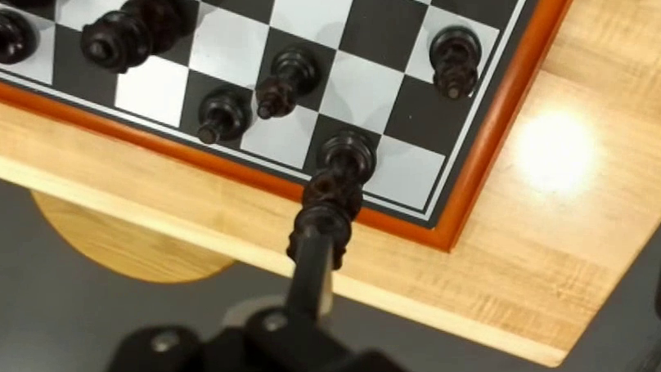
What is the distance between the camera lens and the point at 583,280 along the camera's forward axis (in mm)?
396

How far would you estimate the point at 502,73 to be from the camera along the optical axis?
0.322m

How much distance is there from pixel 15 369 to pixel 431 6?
2.303 meters

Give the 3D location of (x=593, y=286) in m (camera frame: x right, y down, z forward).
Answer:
(0.181, 0.069, 0.397)

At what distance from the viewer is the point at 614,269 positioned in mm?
387

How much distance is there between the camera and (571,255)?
389 millimetres

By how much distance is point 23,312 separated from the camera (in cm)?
202.9

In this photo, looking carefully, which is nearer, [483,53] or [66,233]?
[483,53]

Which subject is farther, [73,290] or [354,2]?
[73,290]

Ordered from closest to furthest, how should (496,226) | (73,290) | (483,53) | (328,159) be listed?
(483,53), (328,159), (496,226), (73,290)

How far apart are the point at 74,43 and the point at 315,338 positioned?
12.25 inches

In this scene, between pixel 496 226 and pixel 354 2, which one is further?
pixel 496 226

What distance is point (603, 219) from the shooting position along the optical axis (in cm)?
37.2

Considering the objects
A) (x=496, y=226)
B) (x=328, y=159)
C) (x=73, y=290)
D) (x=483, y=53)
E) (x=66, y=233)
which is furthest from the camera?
(x=73, y=290)

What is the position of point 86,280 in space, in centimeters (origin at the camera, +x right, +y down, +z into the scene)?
(-73.8, 29.0, 190.4)

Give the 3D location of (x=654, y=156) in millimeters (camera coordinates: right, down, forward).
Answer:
(196, -18, 347)

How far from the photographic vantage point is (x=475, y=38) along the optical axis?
12.26 inches

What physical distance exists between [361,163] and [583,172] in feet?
0.458

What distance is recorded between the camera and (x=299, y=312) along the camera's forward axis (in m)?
0.119

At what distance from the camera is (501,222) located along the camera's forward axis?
1.267 feet

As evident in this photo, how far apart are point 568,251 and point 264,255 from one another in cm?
21.1

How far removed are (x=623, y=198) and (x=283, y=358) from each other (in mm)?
324

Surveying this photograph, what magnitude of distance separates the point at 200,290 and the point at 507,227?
1552 mm
